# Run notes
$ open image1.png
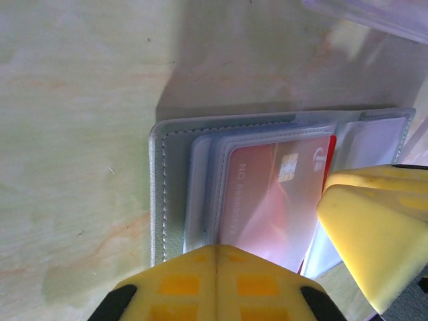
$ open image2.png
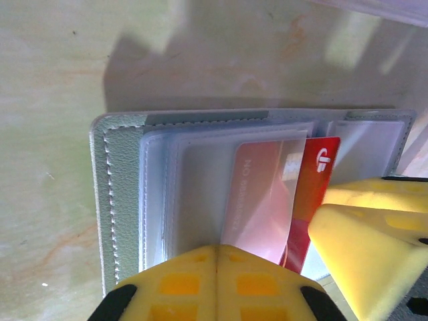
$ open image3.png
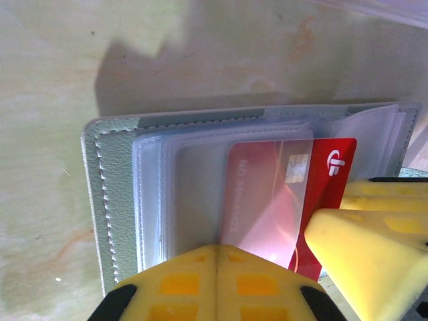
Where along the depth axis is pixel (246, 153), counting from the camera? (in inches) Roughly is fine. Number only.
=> 3
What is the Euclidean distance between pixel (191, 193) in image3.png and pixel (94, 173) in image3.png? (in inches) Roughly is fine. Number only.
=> 1
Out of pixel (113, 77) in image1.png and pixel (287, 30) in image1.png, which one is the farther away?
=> pixel (287, 30) in image1.png
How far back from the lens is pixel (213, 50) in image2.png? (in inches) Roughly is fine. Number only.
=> 3
